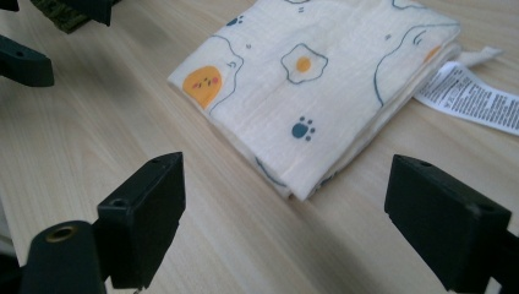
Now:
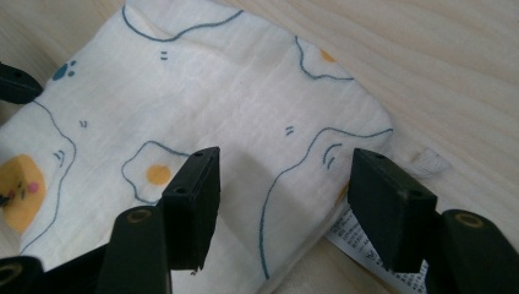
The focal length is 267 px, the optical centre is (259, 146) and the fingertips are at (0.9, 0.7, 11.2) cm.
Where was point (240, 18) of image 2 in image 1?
out of view
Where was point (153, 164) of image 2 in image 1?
[302, 56]
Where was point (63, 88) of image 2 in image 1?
[236, 29]
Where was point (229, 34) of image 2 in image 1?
out of view
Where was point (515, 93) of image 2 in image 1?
out of view
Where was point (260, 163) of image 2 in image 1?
[369, 57]
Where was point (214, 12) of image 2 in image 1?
out of view
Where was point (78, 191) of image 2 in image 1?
[249, 76]
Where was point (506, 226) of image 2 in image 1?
out of view
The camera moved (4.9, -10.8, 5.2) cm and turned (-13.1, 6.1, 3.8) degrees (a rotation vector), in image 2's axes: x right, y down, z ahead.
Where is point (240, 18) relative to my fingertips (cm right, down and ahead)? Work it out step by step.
In image 1: out of view, so can't triangulate
Depth ≈ 11.5 cm
Right of the camera = (x − centre x) × depth ÷ focal length = (240 − 259) × 11.5 ÷ 267 = -0.8 cm
Down from the camera = (y − centre y) × depth ÷ focal length = (18 − 146) × 11.5 ÷ 267 = -5.5 cm
Offset = (right, down, depth) − fingertips = (-0.8, -5.5, 11.5) − (0.9, 0.7, 11.2) = (-1.7, -6.2, 0.3) cm
Between the fingers? no
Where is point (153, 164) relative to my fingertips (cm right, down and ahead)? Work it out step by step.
In image 1: (302, 56)
Lens distortion: small
With the camera's turn undone = (302, 56) rotated by (13.1, -6.1, -3.8) degrees = (268, -20)
Shift in y = -20 − 164 = -184 px
Pixels from centre = -20 − 146 = -166 px
Depth = (focal length × move down − pixels from centre × move ahead) ÷ shift = (267 × (-10.8) − (-166) × 5.2) ÷ (-184) = (-2883.6 − (-863.2)) ÷ (-184) = -2020.4 ÷ (-184) = 11.0 cm
Right of the camera = (x − centre x) × depth ÷ focal length = (153 − 259) × 11.0 ÷ 267 = -4.4 cm
Down from the camera = (y − centre y) × depth ÷ focal length = (164 − 146) × 11.0 ÷ 267 = 0.7 cm
Offset = (right, down, depth) − fingertips = (-4.4, 0.7, 11.0) − (0.9, 0.7, 11.2) = (-5.3, 0.0, -0.2) cm
Between the fingers? no
